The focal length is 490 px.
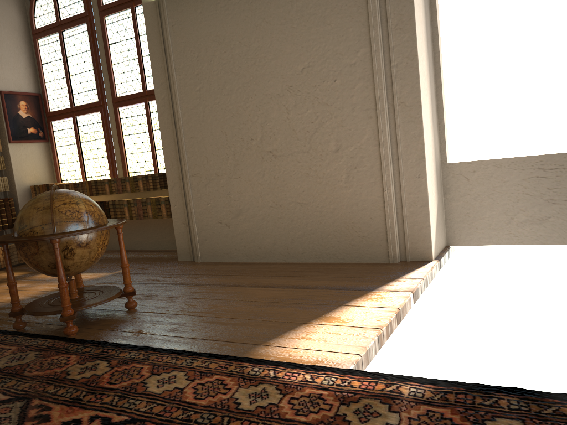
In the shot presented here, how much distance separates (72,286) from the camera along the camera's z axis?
5.14 m

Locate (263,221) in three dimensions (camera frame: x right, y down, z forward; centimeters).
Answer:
(-28, -1, 697)

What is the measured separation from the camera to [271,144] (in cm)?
671

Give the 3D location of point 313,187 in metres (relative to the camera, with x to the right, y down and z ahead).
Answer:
(0.39, -0.46, 6.52)

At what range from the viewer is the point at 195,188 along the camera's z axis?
24.4 ft

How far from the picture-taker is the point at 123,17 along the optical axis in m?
8.80

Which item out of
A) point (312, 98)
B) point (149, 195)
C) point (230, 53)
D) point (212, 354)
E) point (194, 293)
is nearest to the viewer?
point (212, 354)

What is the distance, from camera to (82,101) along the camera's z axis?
9.61 metres

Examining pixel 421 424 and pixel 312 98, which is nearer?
pixel 421 424

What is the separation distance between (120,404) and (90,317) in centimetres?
236

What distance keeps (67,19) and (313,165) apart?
20.3 ft

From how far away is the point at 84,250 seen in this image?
4837 mm

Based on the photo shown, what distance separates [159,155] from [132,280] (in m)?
2.89

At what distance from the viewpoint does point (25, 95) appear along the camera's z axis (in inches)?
388

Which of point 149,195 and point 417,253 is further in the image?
point 149,195

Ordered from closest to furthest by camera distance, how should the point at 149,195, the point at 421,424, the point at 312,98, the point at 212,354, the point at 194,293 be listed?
1. the point at 421,424
2. the point at 212,354
3. the point at 194,293
4. the point at 312,98
5. the point at 149,195

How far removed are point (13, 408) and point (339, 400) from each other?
213 centimetres

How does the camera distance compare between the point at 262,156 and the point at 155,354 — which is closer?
the point at 155,354

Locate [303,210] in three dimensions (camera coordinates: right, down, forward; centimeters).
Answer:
(27, -17, 664)

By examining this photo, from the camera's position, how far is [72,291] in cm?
514

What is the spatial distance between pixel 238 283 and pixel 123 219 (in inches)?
62.0

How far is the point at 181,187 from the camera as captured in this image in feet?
25.1

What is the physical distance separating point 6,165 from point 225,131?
5.27 metres
